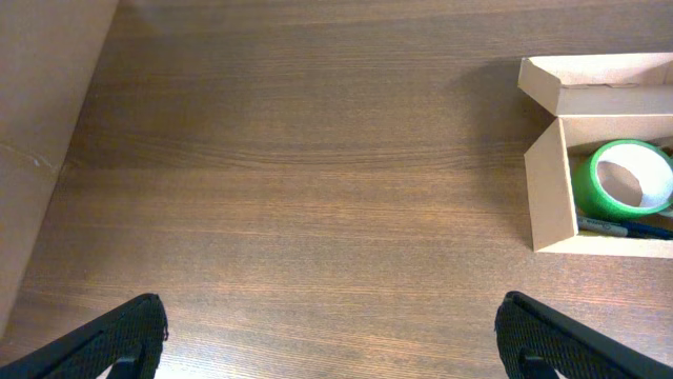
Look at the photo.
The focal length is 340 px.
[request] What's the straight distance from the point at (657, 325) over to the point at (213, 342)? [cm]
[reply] 52.7 centimeters
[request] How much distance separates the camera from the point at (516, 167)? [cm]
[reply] 45.9 centimeters
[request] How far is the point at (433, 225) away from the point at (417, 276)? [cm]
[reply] 6.9 centimeters
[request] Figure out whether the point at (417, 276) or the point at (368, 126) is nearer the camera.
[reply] the point at (417, 276)
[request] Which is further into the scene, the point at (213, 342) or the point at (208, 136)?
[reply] the point at (208, 136)
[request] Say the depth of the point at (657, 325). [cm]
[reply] 37.9 centimeters
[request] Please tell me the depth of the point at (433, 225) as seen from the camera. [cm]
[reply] 45.1 centimeters
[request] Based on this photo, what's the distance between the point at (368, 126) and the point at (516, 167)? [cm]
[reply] 21.3 centimeters
